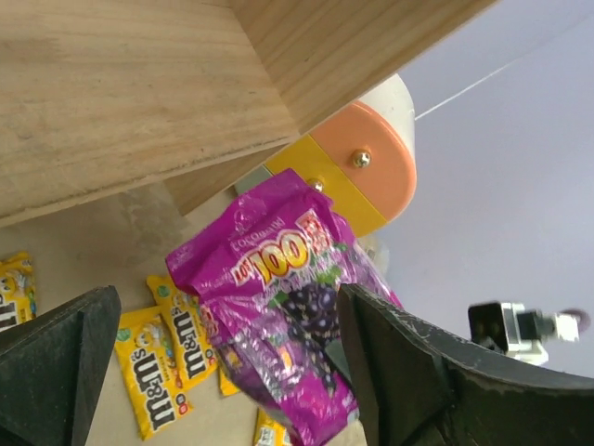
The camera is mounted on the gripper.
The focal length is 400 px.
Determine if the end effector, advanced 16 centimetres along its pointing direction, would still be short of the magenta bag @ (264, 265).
no
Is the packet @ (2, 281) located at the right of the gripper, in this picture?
no
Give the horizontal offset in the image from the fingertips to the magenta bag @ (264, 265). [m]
0.018 metres right
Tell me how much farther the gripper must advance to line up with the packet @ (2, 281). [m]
0.113 metres
